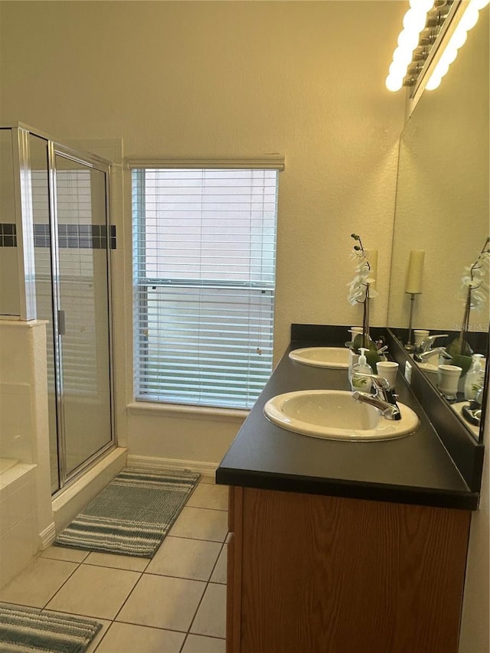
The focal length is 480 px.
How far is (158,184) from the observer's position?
9.25 ft

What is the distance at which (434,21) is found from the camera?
163 centimetres

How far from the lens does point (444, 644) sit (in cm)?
106

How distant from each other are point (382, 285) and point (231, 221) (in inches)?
36.7

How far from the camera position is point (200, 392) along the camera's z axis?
2.98 meters

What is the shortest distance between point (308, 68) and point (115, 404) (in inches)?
87.5

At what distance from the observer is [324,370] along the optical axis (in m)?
2.08

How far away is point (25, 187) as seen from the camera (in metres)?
2.05

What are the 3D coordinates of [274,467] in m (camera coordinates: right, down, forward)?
(0.07, 0.31, 1.07)

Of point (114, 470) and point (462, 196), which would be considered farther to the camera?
point (114, 470)

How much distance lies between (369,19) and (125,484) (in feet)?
9.28

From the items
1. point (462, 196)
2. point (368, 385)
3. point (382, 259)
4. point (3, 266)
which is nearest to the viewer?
point (462, 196)

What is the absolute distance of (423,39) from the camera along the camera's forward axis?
1.79m

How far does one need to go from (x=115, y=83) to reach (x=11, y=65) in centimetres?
64

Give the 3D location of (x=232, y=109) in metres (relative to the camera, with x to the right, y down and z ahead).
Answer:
(-0.07, -1.20, 2.66)

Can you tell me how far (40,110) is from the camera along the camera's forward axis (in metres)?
2.83

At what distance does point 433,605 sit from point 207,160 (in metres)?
2.34

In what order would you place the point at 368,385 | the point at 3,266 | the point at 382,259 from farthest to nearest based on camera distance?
the point at 382,259
the point at 3,266
the point at 368,385

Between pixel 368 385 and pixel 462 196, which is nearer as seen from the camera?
pixel 462 196

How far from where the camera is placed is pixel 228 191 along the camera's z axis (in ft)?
9.07

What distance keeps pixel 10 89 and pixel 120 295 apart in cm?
136

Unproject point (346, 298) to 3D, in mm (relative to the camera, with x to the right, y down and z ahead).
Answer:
(567, -158, 2691)
